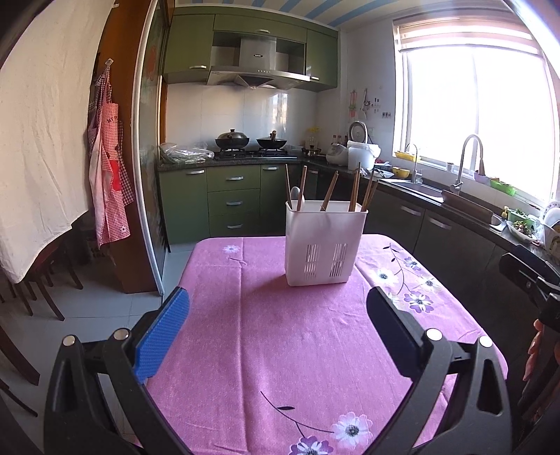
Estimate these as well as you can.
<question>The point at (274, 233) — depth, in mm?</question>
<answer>approximately 2145 mm</answer>
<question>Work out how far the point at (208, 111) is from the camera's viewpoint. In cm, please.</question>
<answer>approximately 187.8 cm</answer>
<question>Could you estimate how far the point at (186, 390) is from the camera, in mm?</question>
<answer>approximately 197 mm</answer>
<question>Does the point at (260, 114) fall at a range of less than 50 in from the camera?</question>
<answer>no</answer>
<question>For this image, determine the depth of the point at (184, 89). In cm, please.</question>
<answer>approximately 168.9 cm</answer>
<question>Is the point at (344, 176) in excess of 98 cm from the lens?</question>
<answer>yes</answer>
